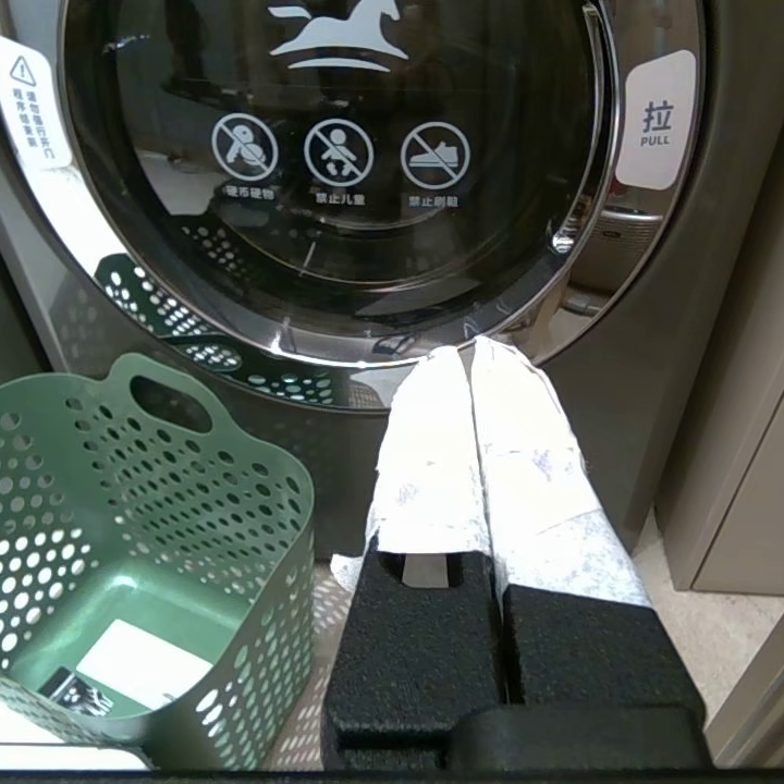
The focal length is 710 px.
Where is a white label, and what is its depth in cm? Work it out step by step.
Position in the image: (661, 83)
Endpoints: (650, 189), (665, 56)
Apparent size = sqrt((665 - 650)^2 + (189 - 56)^2) = 134 px
True size: about 9.4 cm
Distance from the camera = focal length * true size / apparent size = 710 * 9.4 / 134 = 49.8 cm
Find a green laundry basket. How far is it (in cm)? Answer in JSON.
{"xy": [75, 546], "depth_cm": 86.4}
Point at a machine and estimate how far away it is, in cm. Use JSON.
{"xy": [307, 188], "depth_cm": 57.2}
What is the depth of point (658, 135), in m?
0.514
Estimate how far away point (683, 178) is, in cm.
53.7
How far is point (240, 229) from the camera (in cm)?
60.0
